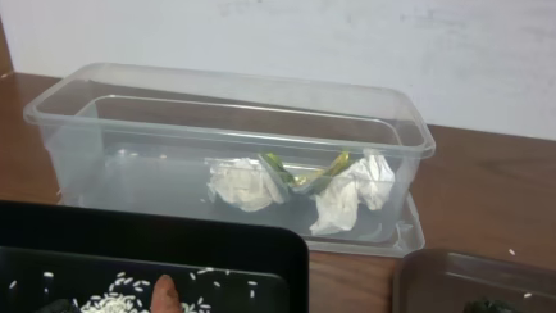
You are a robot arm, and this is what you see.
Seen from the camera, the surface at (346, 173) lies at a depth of 32.3 centimetres.
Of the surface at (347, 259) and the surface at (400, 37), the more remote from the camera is the surface at (400, 37).
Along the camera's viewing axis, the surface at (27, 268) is 30.9 centimetres out.
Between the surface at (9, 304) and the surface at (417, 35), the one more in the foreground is the surface at (9, 304).
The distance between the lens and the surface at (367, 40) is 56.6 centimetres.
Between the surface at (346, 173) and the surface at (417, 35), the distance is 31.4 centimetres.
